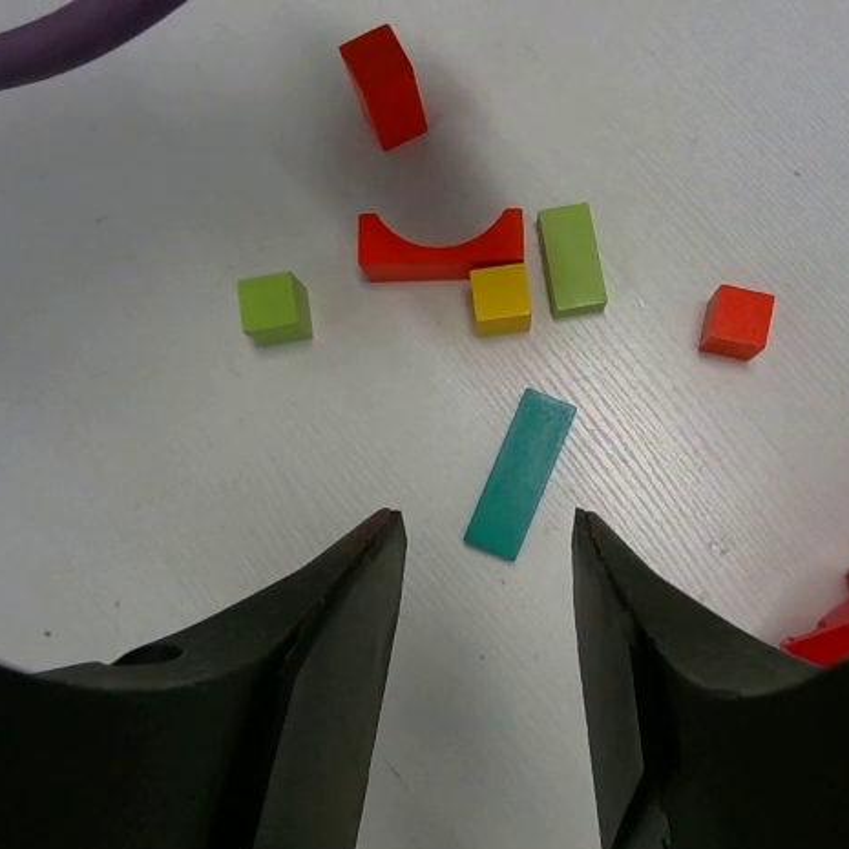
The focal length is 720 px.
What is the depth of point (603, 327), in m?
0.342
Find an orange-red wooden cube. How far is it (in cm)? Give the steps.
Location: (736, 320)
Edge pixels: (728, 359), (744, 289)
Size in the image = sqrt((744 - 728)^2 + (359 - 289)^2) = 72 px
Real size ≈ 3.2 cm
Depth = focal length * real size / size in the image = 720 * 3.2 / 72 = 32.0 cm
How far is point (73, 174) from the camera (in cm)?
35.5
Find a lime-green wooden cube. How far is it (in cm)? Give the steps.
Location: (274, 307)
Edge pixels: (270, 275), (279, 344)
Size in the image = sqrt((279 - 270)^2 + (344 - 275)^2) = 70 px
Real size ≈ 3.1 cm
Depth = focal length * real size / size in the image = 720 * 3.1 / 70 = 31.9 cm
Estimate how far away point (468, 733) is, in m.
0.319
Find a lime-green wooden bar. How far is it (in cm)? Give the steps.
Location: (574, 260)
Edge pixels: (562, 207), (580, 315)
Size in the image = sqrt((580 - 562)^2 + (315 - 207)^2) = 109 px
Real size ≈ 5.2 cm
Depth = focal length * real size / size in the image = 720 * 5.2 / 109 = 34.3 cm
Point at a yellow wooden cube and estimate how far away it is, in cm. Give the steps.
Location: (501, 298)
Edge pixels: (497, 267), (504, 334)
Size in the image = sqrt((504 - 497)^2 + (334 - 267)^2) = 67 px
Real size ≈ 3.1 cm
Depth = focal length * real size / size in the image = 720 * 3.1 / 67 = 33.3 cm
